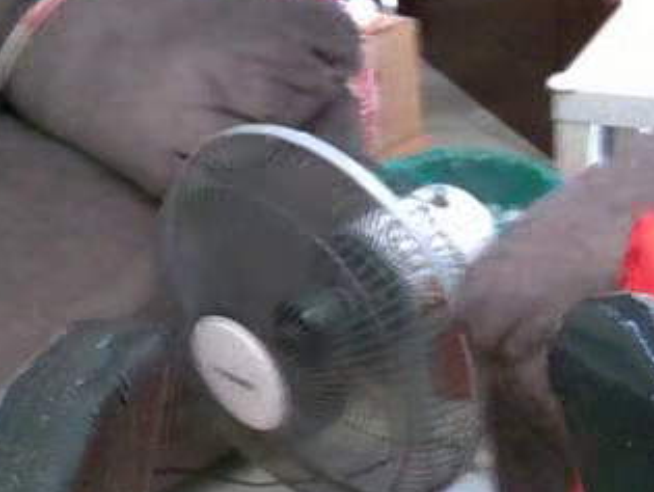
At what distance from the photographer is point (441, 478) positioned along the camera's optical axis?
2.095 ft

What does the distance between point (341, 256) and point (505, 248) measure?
152mm

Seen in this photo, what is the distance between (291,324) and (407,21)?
652mm

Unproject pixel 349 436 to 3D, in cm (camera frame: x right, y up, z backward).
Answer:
(1.7, -15.3, -65.8)

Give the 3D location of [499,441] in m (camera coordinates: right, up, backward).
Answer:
(0.103, -0.118, -0.501)

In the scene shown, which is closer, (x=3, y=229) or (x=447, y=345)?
(x=447, y=345)

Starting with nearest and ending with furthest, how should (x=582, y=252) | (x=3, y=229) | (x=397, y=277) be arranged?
(x=582, y=252), (x=397, y=277), (x=3, y=229)

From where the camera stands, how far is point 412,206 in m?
0.563

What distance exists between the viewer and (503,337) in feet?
1.445

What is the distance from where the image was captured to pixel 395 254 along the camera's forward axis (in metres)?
0.569

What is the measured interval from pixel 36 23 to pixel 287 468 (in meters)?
0.654

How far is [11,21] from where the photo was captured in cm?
106.4

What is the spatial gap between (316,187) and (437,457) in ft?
0.750

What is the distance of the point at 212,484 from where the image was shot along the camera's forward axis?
1030 mm

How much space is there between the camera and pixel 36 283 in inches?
30.05

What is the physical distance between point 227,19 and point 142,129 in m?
0.138

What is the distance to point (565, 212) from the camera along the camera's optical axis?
0.467 metres

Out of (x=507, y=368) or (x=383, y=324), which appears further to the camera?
(x=383, y=324)

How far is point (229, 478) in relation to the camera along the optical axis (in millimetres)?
1032

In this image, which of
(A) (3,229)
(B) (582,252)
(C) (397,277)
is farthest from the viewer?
(A) (3,229)

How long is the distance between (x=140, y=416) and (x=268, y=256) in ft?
1.755

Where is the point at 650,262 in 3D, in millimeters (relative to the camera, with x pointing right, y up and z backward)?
(122, -7, -320)
